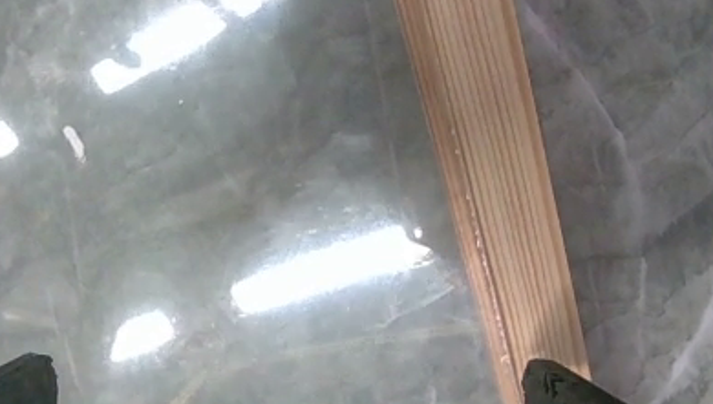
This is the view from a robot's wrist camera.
depth reading for the surface at (97,161): 0.175 metres
range to the surface at (520,48): 0.149 metres
sensor-to-surface at (401,24) distance: 0.155 metres
camera range to the surface at (77,28): 0.164 metres
